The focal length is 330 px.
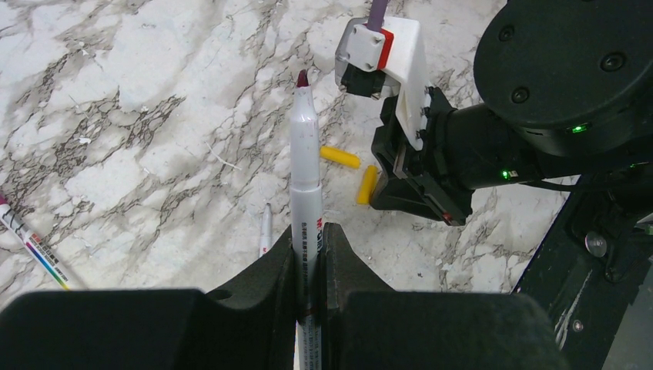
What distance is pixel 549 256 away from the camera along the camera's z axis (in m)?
0.373

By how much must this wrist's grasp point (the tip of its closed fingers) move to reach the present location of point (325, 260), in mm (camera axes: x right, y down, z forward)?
(6, 5, -42)

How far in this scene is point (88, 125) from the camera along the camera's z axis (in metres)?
0.290

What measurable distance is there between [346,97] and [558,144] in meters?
0.245

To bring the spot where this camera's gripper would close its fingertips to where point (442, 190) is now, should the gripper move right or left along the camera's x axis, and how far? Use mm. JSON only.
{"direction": "right", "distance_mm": 83}

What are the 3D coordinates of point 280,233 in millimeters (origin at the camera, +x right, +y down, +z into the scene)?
(-45, 41, 308)

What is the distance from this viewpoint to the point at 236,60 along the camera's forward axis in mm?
338

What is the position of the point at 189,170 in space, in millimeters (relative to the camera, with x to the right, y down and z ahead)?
(-127, -17, 301)

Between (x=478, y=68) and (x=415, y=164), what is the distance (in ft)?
0.263

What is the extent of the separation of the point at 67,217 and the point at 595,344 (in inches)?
20.78

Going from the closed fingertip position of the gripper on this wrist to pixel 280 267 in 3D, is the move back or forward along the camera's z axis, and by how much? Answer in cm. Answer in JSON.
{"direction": "back", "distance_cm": 5.6}

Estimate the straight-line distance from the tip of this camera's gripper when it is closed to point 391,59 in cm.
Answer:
10.3

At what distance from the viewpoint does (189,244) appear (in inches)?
11.30

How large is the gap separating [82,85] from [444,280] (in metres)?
0.388

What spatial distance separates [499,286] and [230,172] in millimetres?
298

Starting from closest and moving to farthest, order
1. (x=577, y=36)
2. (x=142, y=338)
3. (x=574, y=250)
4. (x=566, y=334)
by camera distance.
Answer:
(x=142, y=338) → (x=577, y=36) → (x=566, y=334) → (x=574, y=250)

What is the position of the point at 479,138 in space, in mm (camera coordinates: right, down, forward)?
(92, -31, 205)

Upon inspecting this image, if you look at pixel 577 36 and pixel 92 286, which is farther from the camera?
pixel 92 286

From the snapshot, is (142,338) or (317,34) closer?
(142,338)

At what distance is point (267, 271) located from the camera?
0.292ft

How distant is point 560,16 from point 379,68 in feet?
0.269

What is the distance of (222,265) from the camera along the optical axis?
11.39 inches

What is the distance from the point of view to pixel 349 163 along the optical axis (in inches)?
13.04

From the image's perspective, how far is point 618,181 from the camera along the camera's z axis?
36.9cm

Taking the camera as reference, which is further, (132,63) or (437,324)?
(132,63)

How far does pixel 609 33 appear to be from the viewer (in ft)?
0.352

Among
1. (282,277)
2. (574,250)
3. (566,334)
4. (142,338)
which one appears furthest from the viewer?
(574,250)
